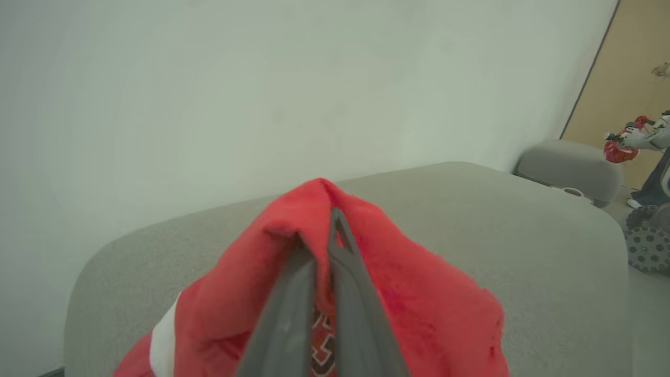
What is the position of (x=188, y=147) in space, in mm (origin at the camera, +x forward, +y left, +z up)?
(397, 230, 95)

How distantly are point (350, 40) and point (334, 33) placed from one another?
0.04 m

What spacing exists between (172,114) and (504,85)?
0.95 metres

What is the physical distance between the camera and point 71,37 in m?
0.27

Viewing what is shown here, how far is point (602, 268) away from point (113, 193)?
71.9cm

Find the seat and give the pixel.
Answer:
(523, 236)

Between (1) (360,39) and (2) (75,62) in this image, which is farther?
(1) (360,39)

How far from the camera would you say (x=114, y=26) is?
0.932 feet

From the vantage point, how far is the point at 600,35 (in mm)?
1138

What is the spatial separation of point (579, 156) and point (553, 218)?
1.01 metres

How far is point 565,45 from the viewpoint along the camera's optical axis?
0.95 meters

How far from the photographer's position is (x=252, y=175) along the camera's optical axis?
483mm

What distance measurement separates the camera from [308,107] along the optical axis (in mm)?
479

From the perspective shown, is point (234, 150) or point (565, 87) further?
point (565, 87)

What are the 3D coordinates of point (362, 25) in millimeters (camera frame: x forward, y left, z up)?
(466, -46, 335)

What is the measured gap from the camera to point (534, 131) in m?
1.14

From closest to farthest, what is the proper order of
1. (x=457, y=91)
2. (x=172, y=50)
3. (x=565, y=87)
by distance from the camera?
(x=172, y=50) < (x=457, y=91) < (x=565, y=87)

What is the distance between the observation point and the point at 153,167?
1.248 ft
